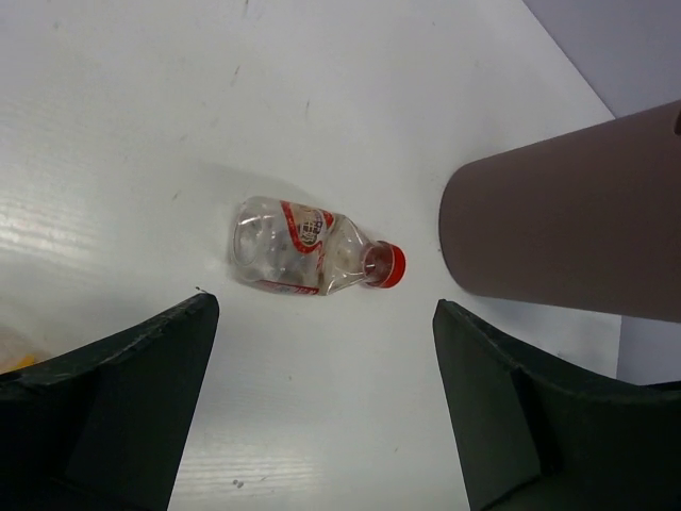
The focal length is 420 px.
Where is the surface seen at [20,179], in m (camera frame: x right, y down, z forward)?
(-0.176, -0.044, 0.228)

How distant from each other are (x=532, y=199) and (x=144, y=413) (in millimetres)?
347

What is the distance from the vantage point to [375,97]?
390 mm

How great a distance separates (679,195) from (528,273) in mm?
132

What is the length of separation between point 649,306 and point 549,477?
1.067ft

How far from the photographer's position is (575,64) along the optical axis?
2.155 ft

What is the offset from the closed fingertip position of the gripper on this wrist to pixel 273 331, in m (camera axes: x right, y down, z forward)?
(-0.045, 0.039, 0.174)

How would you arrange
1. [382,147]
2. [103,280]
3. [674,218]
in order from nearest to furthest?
[103,280] → [674,218] → [382,147]

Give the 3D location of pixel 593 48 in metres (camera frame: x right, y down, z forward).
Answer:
(0.380, -0.317, 0.621)

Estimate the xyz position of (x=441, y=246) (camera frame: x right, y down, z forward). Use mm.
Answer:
(107, -14, 446)

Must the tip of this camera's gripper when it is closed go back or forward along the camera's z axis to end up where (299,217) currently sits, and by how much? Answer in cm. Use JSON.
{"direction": "forward", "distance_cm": 12.7}

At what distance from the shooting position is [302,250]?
0.280 m

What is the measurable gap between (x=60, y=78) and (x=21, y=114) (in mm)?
30

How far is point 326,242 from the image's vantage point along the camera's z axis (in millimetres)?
297

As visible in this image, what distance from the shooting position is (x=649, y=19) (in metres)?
0.558

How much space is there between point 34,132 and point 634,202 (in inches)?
15.18

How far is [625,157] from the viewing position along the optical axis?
302mm

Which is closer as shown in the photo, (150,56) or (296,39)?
(150,56)

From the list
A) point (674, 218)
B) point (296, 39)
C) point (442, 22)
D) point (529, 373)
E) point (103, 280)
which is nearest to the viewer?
point (529, 373)

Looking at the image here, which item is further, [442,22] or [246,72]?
[442,22]

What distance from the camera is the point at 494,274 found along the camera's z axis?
16.26 inches

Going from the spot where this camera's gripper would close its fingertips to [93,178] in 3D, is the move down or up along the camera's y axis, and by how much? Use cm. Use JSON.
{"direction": "up", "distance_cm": 6.5}

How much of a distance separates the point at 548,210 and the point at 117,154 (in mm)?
324

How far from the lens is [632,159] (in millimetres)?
297

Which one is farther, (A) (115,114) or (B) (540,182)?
(B) (540,182)

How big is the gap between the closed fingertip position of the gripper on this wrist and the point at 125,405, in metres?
0.075

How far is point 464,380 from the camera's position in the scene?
0.112 meters
